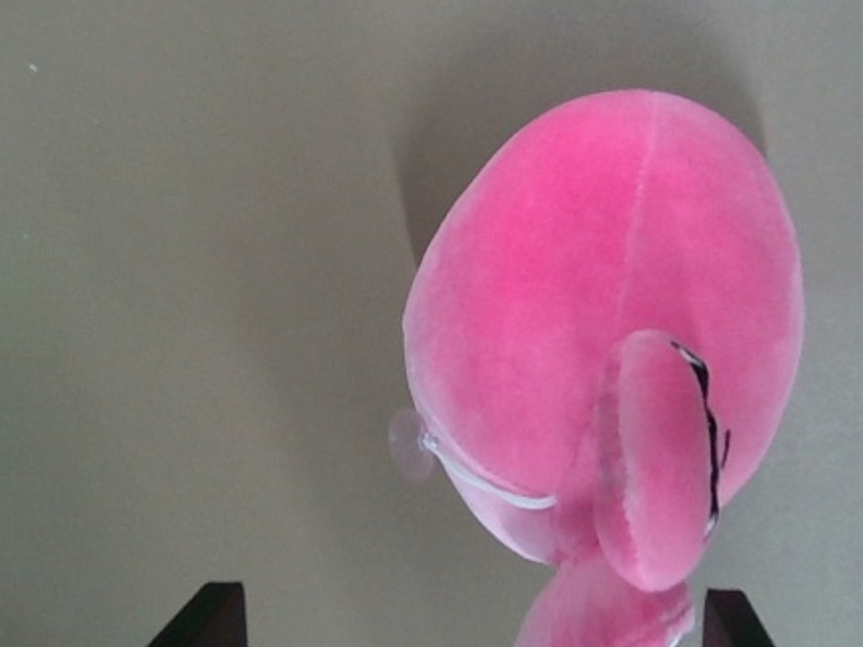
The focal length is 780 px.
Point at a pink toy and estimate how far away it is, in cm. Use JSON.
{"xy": [605, 313], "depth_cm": 22.1}
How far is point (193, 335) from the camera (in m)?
0.41
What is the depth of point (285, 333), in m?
0.40
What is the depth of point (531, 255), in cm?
23.6
